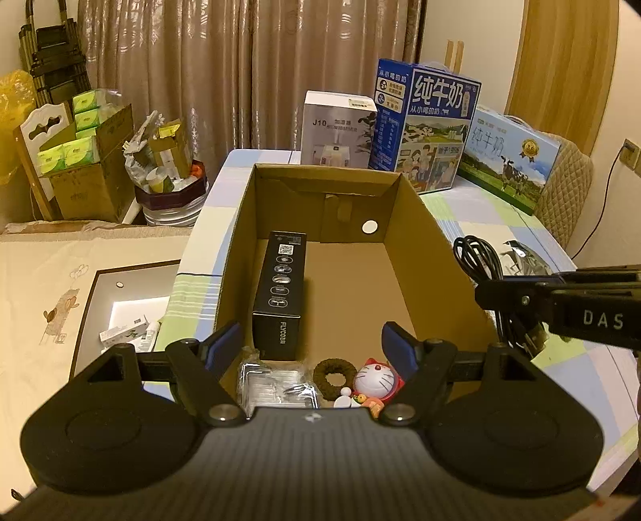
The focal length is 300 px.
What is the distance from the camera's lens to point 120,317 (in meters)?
0.605

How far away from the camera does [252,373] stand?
258mm

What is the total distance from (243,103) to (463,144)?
1.166m

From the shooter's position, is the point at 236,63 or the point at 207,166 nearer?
the point at 236,63

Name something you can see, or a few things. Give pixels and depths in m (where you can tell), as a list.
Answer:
- bin (168,188): 0.995 m
- brown hair tie (335,377)
- clear packet (273,387)
- long black box (281,289): 0.281 m
- open cardboard box (425,225): 0.332 m

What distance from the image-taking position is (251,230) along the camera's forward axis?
389mm

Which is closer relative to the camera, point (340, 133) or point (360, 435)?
point (360, 435)

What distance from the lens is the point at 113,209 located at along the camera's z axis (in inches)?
36.05

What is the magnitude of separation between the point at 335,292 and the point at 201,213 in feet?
0.936

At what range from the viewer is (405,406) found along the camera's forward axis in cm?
6.1

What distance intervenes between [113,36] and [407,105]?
5.498 feet

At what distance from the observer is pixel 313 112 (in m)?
0.492

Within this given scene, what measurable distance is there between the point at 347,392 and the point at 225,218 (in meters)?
0.362

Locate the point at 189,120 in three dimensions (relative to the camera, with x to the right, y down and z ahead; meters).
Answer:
(-0.676, -0.731, 1.423)

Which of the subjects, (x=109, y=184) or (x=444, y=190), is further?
(x=109, y=184)

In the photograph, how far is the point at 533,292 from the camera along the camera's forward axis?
5.16 inches

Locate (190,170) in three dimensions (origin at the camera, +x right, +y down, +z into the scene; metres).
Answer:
(-0.481, -0.327, 1.076)

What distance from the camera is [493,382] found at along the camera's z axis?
65 mm
